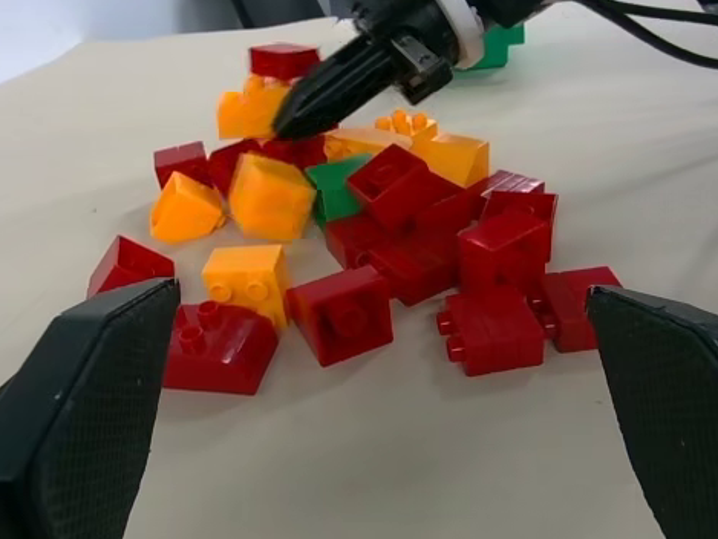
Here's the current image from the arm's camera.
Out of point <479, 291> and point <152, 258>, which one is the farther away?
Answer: point <152, 258>
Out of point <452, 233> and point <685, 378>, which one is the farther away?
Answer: point <452, 233>
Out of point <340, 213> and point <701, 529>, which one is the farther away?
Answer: point <340, 213>
